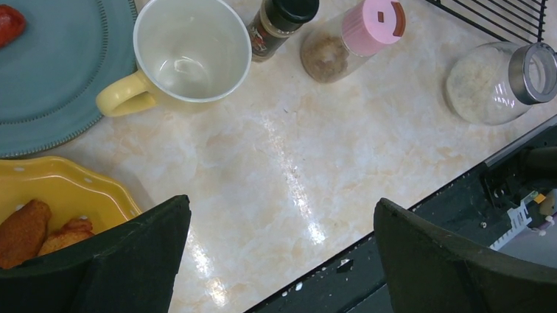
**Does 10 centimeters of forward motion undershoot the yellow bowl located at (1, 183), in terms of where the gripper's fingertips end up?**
nope

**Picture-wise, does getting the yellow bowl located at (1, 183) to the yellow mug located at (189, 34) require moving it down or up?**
up

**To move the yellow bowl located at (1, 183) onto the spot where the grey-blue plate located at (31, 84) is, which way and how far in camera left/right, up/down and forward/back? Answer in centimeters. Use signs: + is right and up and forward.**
[+1.6, +8.2, +1.1]

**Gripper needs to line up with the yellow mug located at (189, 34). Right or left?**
left

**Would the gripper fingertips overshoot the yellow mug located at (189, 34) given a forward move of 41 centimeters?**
yep

